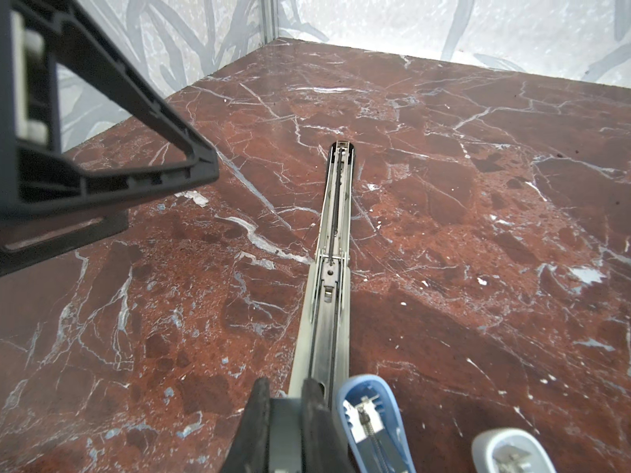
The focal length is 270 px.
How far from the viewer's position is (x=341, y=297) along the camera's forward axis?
173 mm

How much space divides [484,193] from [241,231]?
0.786 feet

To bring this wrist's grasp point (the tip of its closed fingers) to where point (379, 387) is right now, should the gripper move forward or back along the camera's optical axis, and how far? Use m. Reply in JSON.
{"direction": "forward", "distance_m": 0.037}

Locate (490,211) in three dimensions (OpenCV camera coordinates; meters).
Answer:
(0.159, -0.022, 0.269)

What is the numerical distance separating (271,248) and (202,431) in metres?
0.13

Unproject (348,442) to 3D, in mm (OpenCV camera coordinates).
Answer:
(14, 90, 127)

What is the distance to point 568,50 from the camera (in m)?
0.46

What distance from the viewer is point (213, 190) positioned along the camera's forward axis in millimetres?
277

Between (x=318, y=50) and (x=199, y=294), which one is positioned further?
(x=318, y=50)

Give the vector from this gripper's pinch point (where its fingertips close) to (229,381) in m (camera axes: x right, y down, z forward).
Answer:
(-0.042, 0.036, 0.071)

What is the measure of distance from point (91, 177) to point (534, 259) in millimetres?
290

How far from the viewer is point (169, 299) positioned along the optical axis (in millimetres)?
196

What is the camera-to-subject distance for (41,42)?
5.8 centimetres

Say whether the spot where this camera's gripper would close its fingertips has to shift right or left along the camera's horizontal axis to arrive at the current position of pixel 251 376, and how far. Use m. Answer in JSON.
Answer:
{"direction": "left", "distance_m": 0.028}

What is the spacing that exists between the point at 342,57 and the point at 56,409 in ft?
1.96

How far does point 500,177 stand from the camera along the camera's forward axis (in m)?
0.30

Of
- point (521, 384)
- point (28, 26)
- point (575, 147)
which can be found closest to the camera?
point (28, 26)

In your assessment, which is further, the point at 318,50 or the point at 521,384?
the point at 318,50

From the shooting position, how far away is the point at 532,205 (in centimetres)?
27.5

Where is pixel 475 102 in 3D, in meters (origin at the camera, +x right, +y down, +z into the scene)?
(0.218, -0.175, 0.403)

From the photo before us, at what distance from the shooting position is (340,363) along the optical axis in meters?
0.16

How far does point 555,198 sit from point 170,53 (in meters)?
0.59

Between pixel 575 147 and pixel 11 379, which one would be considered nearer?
pixel 11 379

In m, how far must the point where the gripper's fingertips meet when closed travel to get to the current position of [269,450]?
0.03

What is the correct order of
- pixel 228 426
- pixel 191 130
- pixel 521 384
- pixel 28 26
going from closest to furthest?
pixel 28 26 < pixel 191 130 < pixel 228 426 < pixel 521 384

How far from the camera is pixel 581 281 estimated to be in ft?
0.74

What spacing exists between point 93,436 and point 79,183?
164 millimetres
